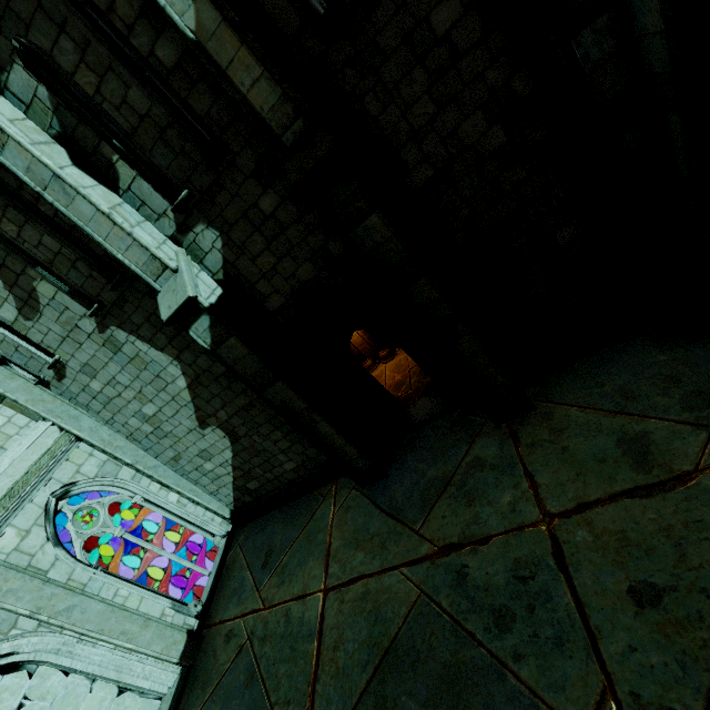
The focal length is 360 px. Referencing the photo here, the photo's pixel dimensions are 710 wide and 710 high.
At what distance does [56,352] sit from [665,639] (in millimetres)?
10797

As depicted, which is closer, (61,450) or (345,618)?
(345,618)

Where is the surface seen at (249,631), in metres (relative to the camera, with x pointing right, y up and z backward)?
(-2.18, -5.70, -7.30)

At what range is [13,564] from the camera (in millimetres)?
6645

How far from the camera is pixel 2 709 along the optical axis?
599cm

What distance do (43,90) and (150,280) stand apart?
9.11 feet

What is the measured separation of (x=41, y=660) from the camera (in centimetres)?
649

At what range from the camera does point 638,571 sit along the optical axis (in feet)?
12.8

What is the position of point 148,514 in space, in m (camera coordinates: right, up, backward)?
(-5.38, -4.14, -9.23)

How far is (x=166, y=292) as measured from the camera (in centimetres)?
601

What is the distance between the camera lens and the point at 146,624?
749cm

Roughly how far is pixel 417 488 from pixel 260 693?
14.5 ft

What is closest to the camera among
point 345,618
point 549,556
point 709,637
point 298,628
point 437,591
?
point 709,637

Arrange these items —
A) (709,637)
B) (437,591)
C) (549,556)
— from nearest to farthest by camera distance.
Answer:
(709,637)
(549,556)
(437,591)

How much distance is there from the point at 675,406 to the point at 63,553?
11.1m

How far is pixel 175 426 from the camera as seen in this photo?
8.61 m

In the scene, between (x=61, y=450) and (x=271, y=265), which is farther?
(x=61, y=450)

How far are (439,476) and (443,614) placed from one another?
84.4 inches

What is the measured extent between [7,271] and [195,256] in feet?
12.2

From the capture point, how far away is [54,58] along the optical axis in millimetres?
4719

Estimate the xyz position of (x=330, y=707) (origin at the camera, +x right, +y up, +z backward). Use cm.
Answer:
(-37, -517, -521)

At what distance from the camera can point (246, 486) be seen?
377 inches

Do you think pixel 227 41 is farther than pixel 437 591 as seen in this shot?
No
